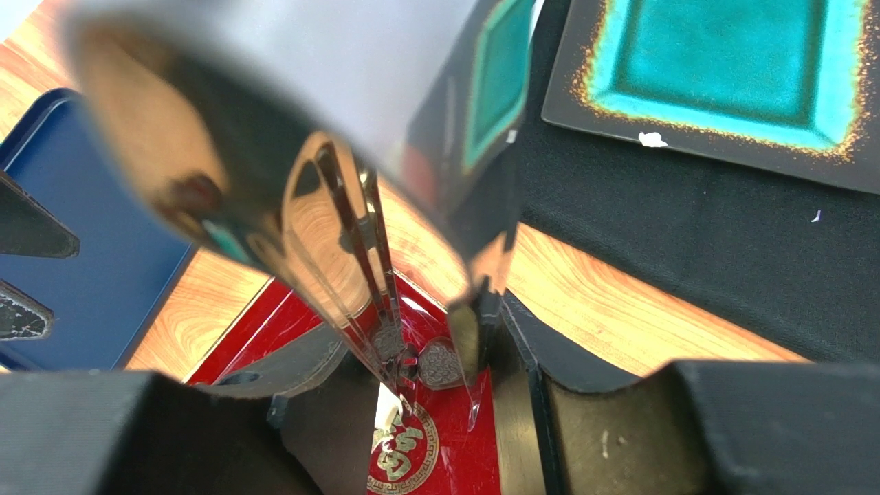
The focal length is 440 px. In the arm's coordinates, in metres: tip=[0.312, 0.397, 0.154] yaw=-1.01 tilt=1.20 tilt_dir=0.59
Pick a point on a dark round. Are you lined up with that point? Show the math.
Dark round: at (439, 366)
Where the gripper would land if lowered vertically: (454, 338)
Gap right in the image ≈ -0.009 m
Gap up in the image ≈ -0.016 m
Image right, in the arm's axes = (cos(yaw), sin(yaw)) = (cos(-1.01), sin(-1.01)) = (0.532, -0.847)
Image up, in the arm's axes = (-sin(yaw), cos(yaw)) = (0.847, 0.532)
Move = gap right × image right + gap up × image up = -0.009 × (0.532, -0.847) + (-0.016) × (0.847, 0.532) = (-0.018, -0.001) m
Goal = tip + move = (0.312, 0.397) + (-0.018, -0.001) = (0.294, 0.396) m
Distance to move = √((-0.018)² + (-0.001)²) = 0.018 m
Lined up (within 0.02 m)? 0.018 < 0.02, so yes
